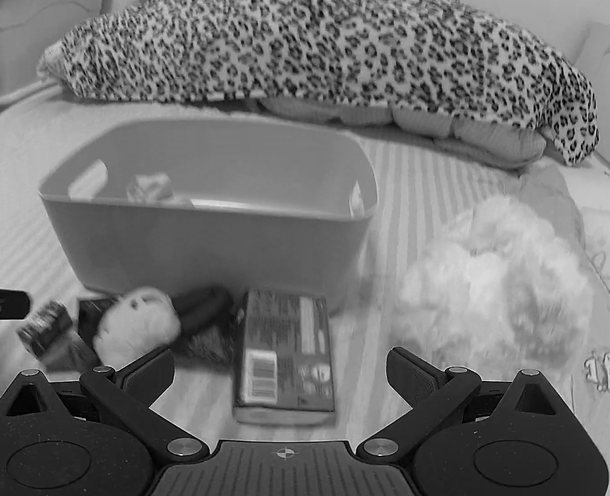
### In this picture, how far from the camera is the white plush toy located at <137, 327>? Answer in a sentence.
Its depth is about 20.5 cm.

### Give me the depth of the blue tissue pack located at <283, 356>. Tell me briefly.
Depth: 21.4 cm.

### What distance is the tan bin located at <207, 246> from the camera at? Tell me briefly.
Approximately 22.8 cm.

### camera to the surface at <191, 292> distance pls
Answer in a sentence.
It's roughly 24.5 cm from the lens.

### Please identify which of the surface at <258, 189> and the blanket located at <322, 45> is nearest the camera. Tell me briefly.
Going with the surface at <258, 189>.

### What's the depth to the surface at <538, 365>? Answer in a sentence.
Its depth is about 17.7 cm.

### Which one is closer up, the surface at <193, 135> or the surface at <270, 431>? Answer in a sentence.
The surface at <270, 431> is nearer.

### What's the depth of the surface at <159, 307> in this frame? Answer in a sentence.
The surface at <159, 307> sits about 21.5 cm away.

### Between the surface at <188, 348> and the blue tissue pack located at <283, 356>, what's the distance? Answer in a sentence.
My estimate is 7.3 cm.

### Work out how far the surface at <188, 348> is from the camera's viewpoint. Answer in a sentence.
That's 22.8 cm.

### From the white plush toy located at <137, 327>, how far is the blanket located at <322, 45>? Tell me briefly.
~61.8 cm

